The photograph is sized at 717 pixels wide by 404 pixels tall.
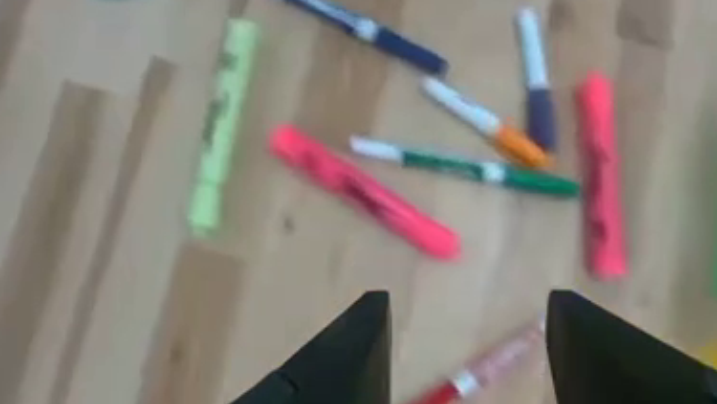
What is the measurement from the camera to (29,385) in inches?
13.57

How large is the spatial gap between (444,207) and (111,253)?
0.618 ft

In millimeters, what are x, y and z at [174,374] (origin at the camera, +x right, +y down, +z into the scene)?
(-100, 94, 348)

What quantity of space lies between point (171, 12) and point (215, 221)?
127mm

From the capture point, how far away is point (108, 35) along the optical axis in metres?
0.368

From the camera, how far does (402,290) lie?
35.7cm

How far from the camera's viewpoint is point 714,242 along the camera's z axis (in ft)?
1.202

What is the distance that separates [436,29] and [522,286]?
6.41 inches

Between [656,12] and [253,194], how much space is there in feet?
0.909

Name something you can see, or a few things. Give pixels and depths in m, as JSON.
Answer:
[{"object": "red marker", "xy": [463, 378], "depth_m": 0.344}]

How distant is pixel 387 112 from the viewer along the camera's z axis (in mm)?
369

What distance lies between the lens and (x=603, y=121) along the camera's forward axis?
0.356 m

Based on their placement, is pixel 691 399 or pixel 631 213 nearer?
pixel 691 399

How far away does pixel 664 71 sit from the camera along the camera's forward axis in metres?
0.378

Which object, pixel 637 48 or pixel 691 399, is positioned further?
pixel 637 48

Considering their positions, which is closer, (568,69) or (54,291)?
(54,291)

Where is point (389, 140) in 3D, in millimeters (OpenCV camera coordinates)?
(19, -36, 367)

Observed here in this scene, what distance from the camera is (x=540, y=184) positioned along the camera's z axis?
357 mm
